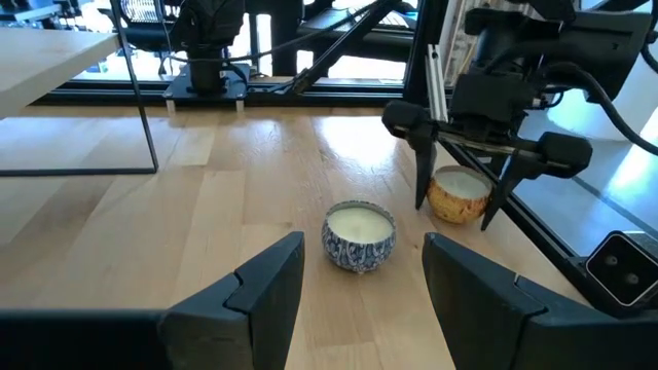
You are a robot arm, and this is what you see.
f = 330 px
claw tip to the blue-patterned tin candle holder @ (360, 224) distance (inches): 6.9
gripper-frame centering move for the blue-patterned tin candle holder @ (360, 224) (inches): 0.5 right, then 2.8 down
